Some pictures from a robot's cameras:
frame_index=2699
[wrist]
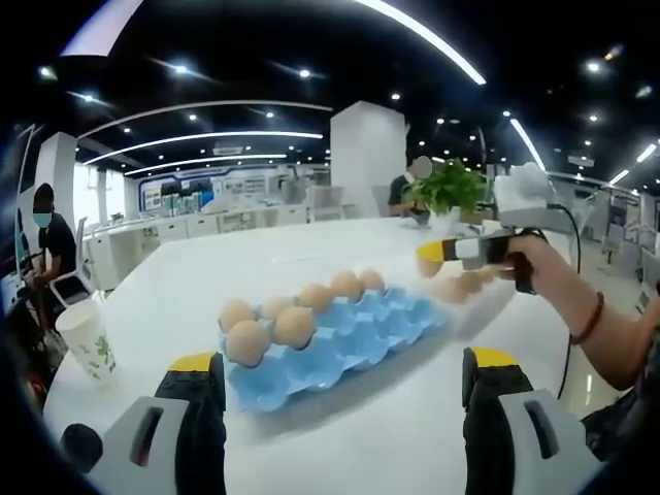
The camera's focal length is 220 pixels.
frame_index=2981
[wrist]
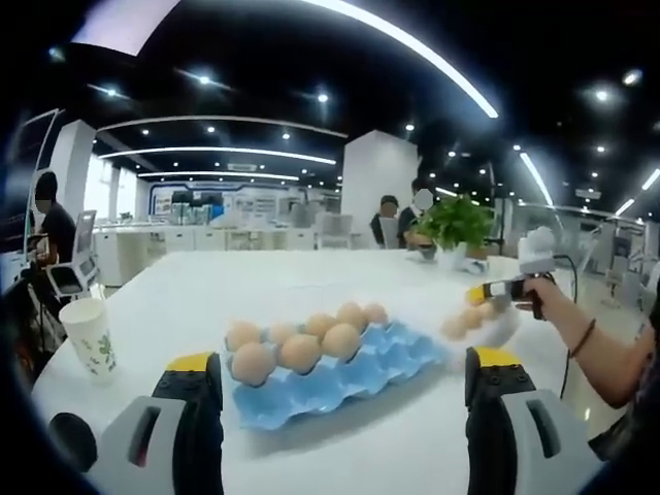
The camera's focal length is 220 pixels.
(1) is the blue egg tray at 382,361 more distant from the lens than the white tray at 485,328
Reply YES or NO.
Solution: NO
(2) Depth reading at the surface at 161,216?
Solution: around 4.401 metres
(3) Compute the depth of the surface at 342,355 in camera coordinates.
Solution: around 0.207 metres
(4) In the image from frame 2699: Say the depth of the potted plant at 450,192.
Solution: around 0.782 metres
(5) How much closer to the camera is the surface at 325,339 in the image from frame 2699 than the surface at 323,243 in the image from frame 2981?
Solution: 2.908 metres
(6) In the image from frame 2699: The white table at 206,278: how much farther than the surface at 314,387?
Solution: around 0.274 metres
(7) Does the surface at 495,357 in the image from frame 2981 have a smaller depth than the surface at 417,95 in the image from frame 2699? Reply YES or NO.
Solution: YES
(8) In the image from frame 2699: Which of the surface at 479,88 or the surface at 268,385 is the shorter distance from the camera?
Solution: the surface at 268,385
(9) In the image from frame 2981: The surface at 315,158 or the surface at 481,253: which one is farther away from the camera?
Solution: the surface at 315,158
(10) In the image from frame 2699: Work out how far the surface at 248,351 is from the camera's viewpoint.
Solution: around 0.160 metres
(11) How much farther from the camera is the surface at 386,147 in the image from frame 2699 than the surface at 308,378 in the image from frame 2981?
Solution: 3.379 metres
